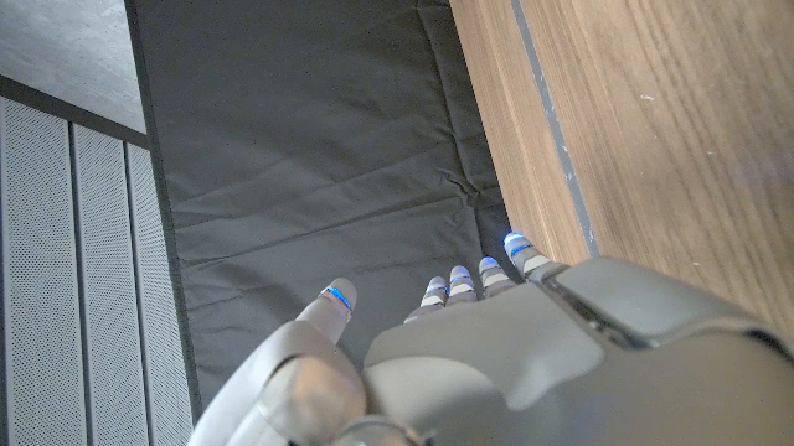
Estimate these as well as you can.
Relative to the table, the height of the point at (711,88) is 0 millimetres.
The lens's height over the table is 117 millimetres.
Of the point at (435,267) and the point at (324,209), the point at (435,267) is lower.
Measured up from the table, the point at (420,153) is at 130 millimetres.
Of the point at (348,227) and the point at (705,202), the point at (705,202) is lower.
